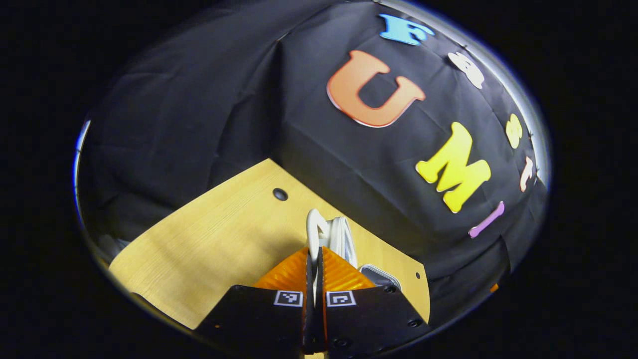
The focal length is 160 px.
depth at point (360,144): 507 millimeters
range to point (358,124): 487 millimeters
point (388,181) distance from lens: 527 millimeters
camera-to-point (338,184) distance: 578 millimeters
